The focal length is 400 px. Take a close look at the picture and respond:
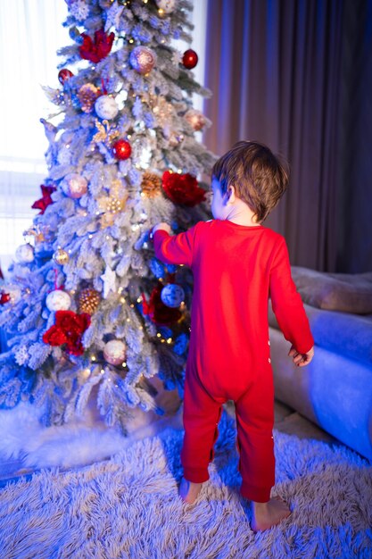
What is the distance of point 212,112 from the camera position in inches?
105

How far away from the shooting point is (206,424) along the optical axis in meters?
1.24

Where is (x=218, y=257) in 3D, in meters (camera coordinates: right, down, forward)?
(0.09, -0.06, 1.17)

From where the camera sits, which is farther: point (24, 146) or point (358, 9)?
point (358, 9)

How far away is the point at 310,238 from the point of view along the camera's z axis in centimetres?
312

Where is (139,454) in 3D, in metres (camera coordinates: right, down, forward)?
(-0.17, 0.64, 1.47)

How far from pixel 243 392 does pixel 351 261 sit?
2.43 meters

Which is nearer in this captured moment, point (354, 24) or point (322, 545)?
point (322, 545)

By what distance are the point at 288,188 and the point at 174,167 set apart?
160 cm

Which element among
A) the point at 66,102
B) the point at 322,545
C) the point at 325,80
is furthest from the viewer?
the point at 325,80

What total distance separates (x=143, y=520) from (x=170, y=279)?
80 centimetres

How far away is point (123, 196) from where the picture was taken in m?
1.50

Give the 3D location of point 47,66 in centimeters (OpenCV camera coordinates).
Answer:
(-74, -113, 213)

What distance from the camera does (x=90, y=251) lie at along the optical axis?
1.46 meters

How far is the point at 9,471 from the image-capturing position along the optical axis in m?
1.43

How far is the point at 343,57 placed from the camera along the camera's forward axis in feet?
10.2

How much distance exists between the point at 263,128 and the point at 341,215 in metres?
1.04

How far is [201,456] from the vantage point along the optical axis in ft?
4.10

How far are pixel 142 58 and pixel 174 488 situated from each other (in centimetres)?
147

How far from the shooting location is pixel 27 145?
215 cm

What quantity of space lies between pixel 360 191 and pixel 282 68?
1.12 metres

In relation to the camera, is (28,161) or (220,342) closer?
(220,342)

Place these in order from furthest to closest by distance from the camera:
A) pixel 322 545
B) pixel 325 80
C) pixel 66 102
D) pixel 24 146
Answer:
1. pixel 325 80
2. pixel 24 146
3. pixel 66 102
4. pixel 322 545
